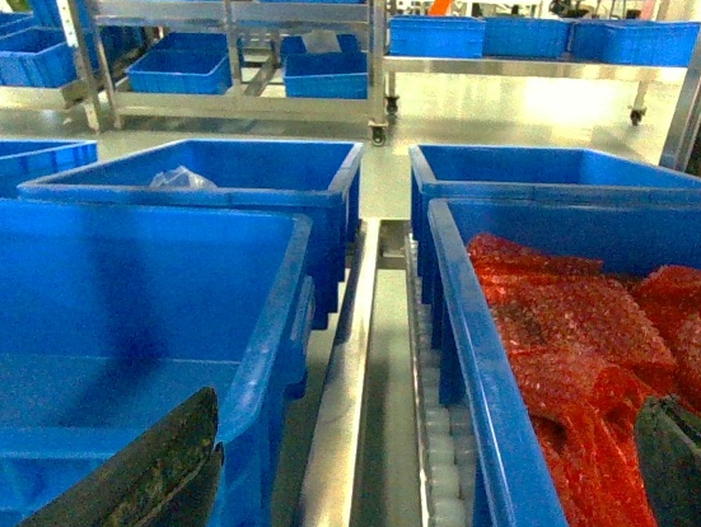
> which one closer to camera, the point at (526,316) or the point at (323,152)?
the point at (526,316)
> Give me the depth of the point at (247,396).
around 21.6 centimeters
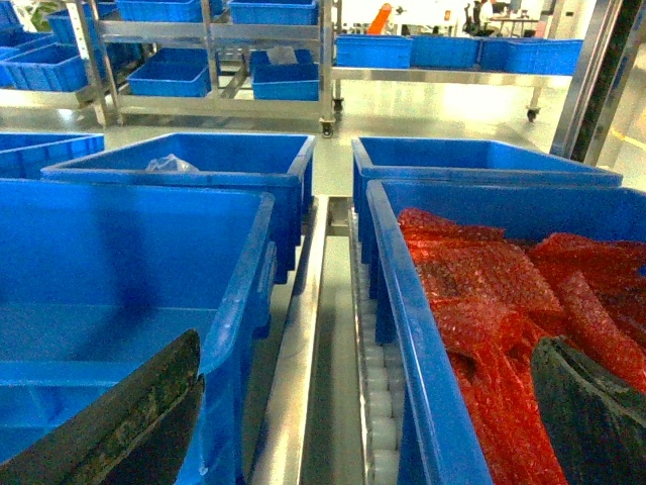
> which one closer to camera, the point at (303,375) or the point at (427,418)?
the point at (427,418)
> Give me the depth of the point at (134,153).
around 79.2 centimeters
